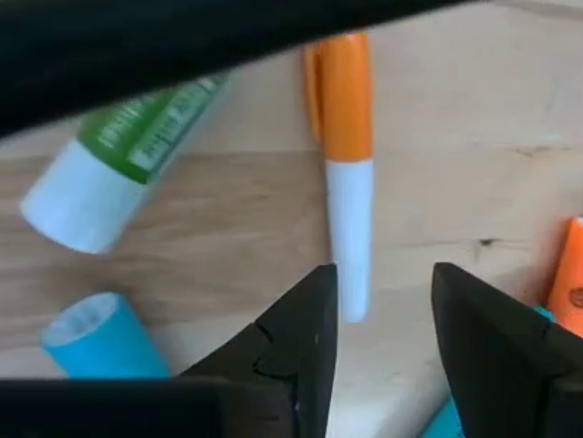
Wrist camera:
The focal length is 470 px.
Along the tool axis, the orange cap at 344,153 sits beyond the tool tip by 0.7 in.
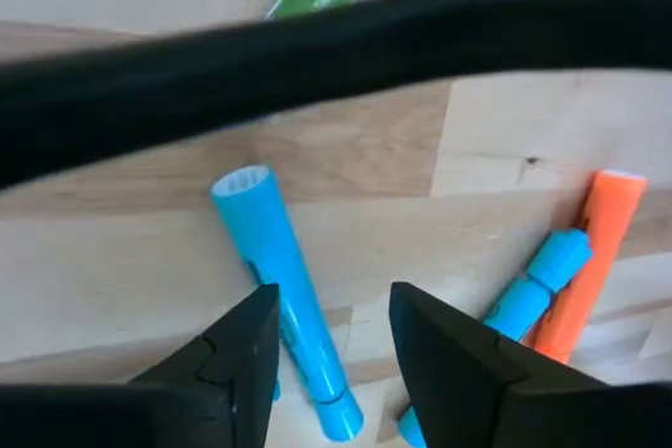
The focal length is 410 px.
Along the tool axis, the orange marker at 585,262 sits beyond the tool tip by 2.7 in.
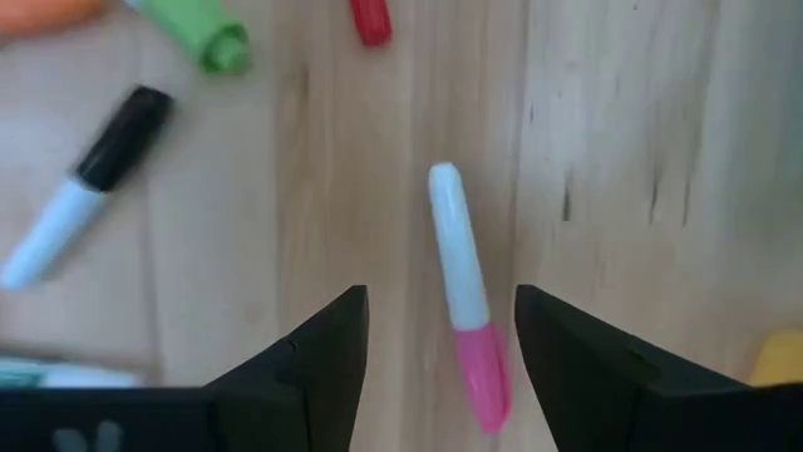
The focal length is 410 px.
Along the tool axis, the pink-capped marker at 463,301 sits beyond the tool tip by 0.4 in.
